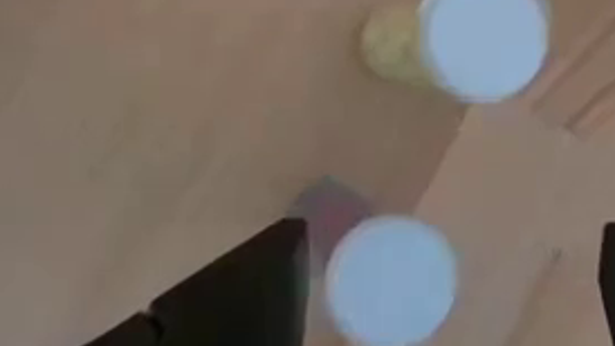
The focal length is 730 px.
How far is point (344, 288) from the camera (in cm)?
14.4
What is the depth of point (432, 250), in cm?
14.8
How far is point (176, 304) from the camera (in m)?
0.076
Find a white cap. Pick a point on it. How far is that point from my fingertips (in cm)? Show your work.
Where the fingertips would meet: at (465, 260), depth ≈ 11.0 cm
White cap: at (389, 293), depth ≈ 14.6 cm
Ahead = object depth - fingertip depth = 14.6 - 11.0 = 3.6 cm
Right of the fingertips ≈ -1.2 cm
Down from the fingertips ≈ 1.3 cm
Total distance = √(ahead² + right² + down²) = √(3.6² + (-1.2)² + 1.3²) = 4.0 cm
